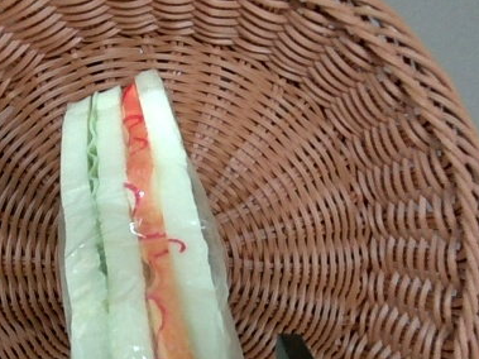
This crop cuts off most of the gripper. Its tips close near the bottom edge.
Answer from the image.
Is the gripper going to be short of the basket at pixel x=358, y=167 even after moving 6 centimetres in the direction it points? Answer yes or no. Yes.
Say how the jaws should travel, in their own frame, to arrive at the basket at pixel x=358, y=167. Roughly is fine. Move 11 centimetres to the right, 5 centimetres up and 9 centimetres forward.
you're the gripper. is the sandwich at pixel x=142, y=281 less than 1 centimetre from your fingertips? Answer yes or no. No.
